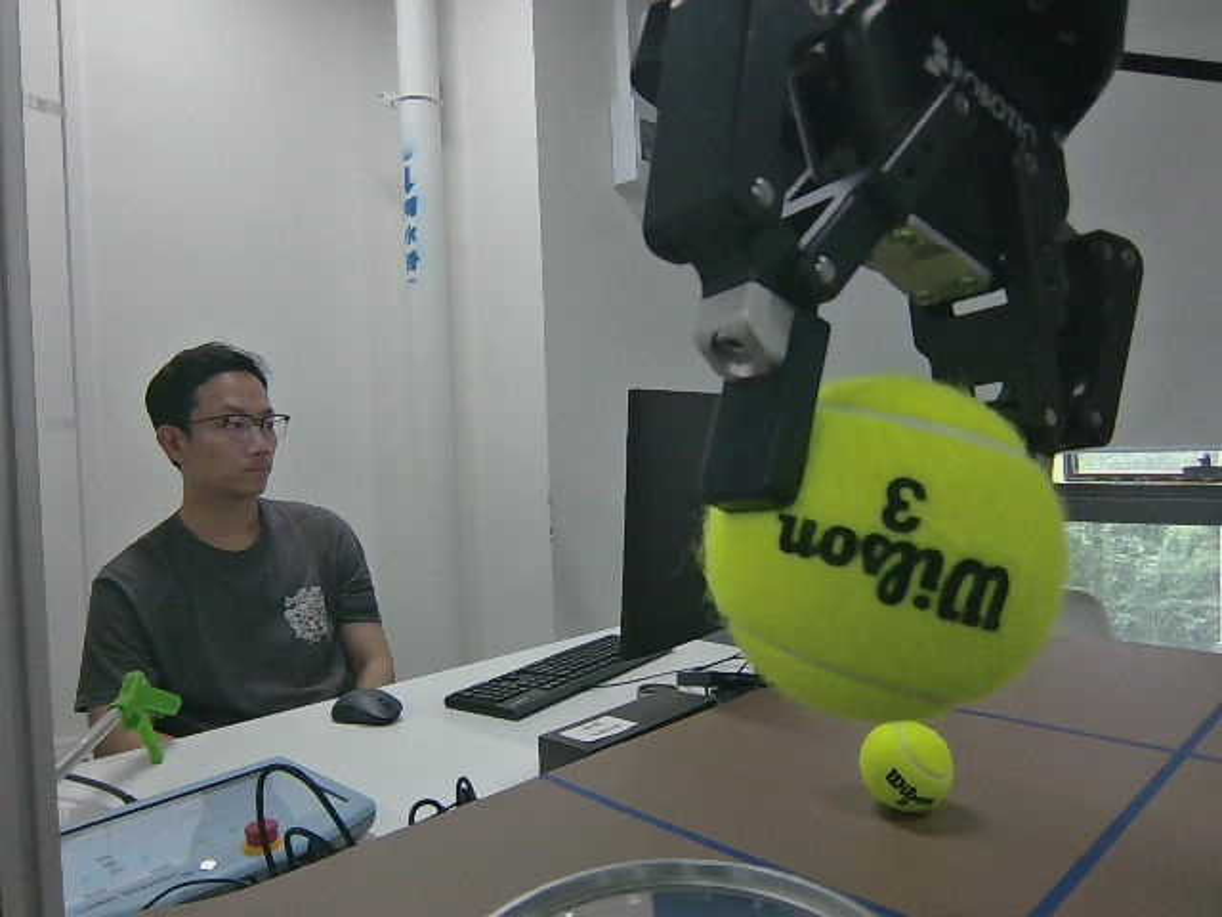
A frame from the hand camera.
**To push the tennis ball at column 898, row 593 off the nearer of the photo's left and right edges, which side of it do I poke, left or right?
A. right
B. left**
B

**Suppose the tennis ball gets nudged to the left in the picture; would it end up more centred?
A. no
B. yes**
B

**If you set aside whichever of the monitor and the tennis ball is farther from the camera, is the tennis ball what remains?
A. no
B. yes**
B

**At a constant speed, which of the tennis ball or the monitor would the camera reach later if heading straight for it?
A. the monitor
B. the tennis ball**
A

